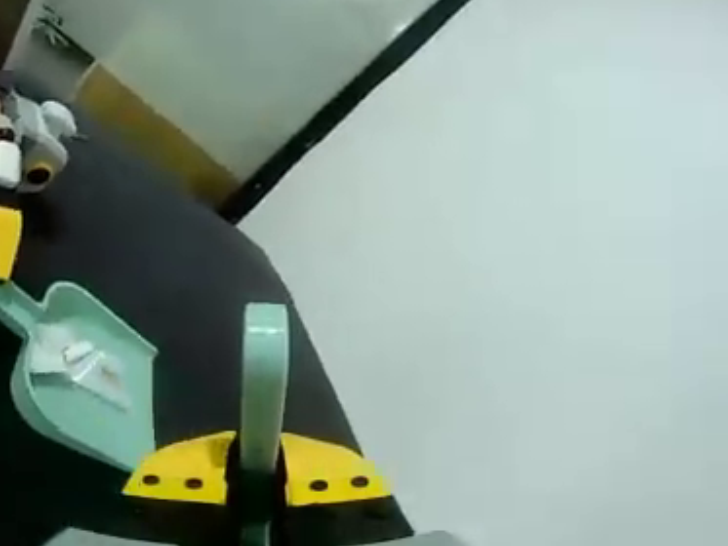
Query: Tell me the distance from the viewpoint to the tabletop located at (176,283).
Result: 47.9 cm
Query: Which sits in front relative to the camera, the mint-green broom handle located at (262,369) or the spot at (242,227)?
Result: the mint-green broom handle located at (262,369)
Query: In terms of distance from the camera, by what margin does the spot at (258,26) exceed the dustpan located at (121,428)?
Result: 62.9 cm
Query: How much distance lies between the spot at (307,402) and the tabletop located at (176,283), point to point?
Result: 24.1 cm
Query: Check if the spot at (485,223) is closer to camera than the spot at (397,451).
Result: no
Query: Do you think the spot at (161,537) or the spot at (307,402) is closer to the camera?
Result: the spot at (161,537)
